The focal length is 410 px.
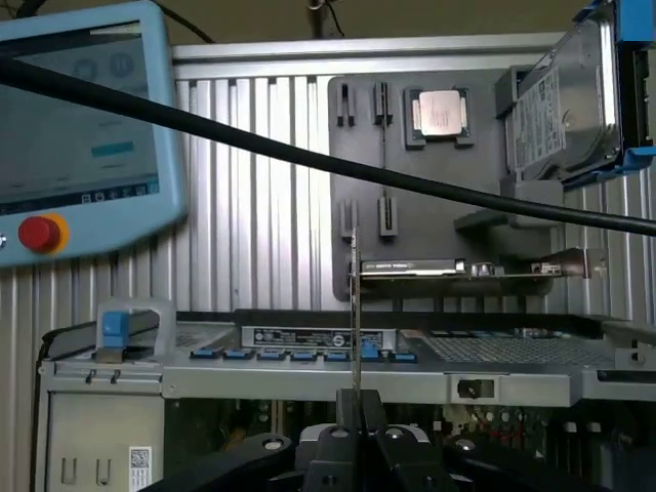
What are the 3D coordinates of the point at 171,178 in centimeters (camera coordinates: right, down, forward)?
(-14.0, -6.5, 36.3)

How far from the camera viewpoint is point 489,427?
14.16 inches

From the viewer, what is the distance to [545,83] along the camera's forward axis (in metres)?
0.31

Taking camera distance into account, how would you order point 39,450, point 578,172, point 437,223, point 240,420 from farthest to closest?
point 437,223 → point 240,420 → point 578,172 → point 39,450

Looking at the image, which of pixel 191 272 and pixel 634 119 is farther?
pixel 191 272

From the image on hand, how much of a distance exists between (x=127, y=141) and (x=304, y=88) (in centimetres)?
17.5

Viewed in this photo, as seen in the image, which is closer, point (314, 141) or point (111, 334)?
point (111, 334)

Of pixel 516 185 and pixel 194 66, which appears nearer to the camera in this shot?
pixel 516 185

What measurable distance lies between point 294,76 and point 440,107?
147 mm

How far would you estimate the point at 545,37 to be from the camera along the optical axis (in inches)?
15.65

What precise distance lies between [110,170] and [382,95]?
26.0 cm

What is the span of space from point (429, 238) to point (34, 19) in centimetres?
42.2

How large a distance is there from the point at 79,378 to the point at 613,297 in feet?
1.45

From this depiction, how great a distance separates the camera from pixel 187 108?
402 mm

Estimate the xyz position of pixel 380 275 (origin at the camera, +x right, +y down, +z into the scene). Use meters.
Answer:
(0.041, 0.019, 0.312)

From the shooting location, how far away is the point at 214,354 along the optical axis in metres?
0.25

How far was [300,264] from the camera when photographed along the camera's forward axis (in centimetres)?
39.0

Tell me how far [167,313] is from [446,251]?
0.25 meters

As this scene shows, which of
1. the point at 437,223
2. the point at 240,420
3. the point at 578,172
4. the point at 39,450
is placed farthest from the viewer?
the point at 437,223

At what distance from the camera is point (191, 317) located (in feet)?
1.27

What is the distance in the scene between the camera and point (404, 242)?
38.6 cm

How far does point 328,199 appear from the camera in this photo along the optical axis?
0.39 m

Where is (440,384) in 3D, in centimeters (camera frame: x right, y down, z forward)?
(6.1, 7.2, 21.7)
